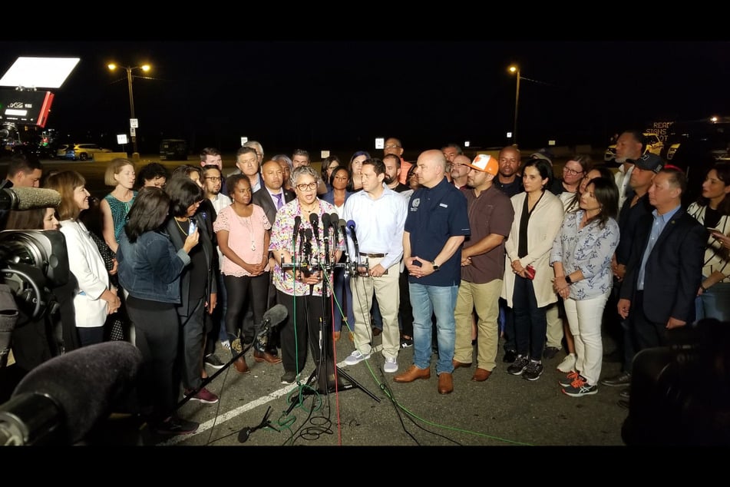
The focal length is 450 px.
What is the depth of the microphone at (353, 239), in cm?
369.1
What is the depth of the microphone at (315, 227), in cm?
352.1
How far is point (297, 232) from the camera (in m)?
3.558
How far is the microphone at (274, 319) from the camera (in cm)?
332.8
